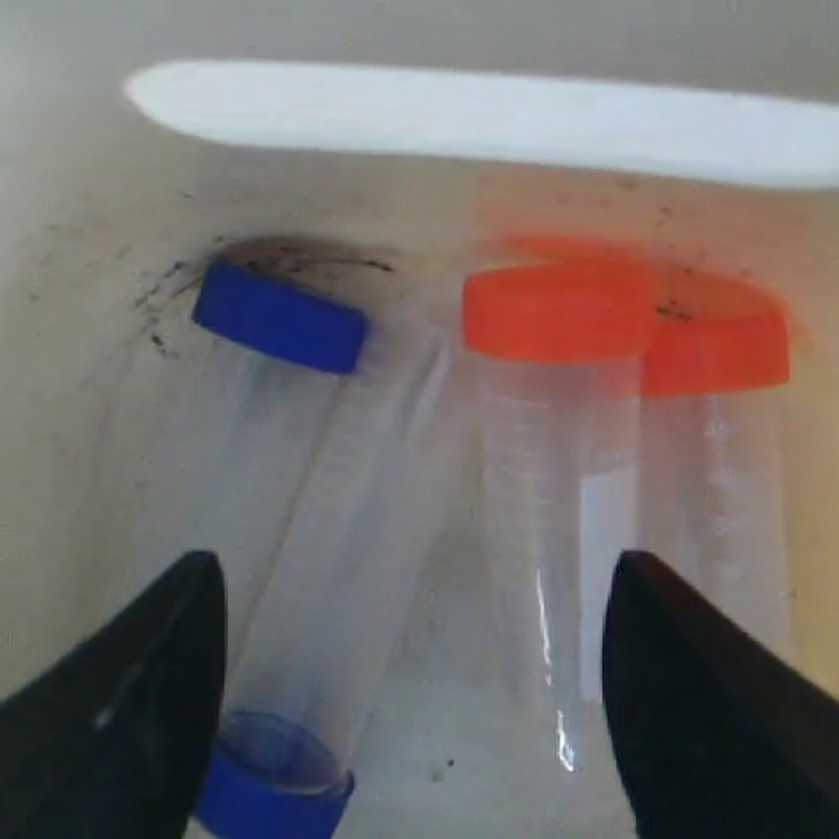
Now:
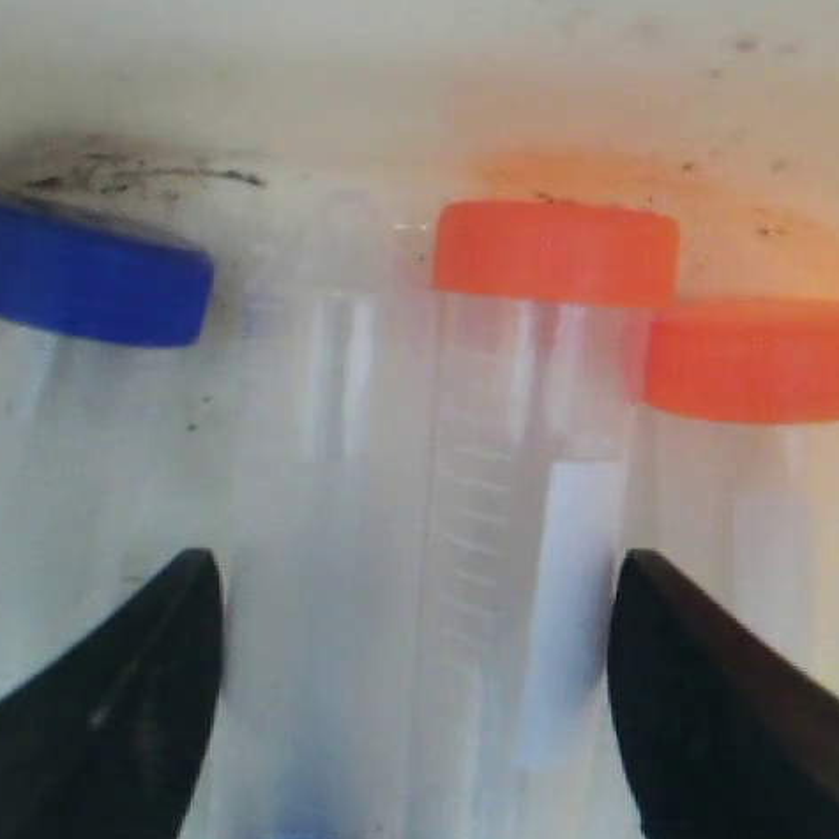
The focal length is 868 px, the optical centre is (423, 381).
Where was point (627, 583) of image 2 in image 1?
on the gripper
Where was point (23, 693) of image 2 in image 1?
on the gripper
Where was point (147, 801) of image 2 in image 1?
on the gripper
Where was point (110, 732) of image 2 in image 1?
on the gripper
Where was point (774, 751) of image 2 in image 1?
on the gripper
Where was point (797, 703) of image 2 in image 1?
on the gripper
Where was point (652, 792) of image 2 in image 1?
on the gripper
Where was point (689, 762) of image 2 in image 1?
on the gripper
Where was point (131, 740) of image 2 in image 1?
on the gripper
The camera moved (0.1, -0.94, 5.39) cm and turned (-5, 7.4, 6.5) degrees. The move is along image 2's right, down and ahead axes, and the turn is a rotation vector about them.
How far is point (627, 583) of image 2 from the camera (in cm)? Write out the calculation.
Match in image 1: it moves with the camera, so can't triangulate
Depth ≈ 11.3 cm
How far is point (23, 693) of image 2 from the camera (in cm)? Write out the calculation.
Match in image 1: it moves with the camera, so can't triangulate
Depth ≈ 8.1 cm
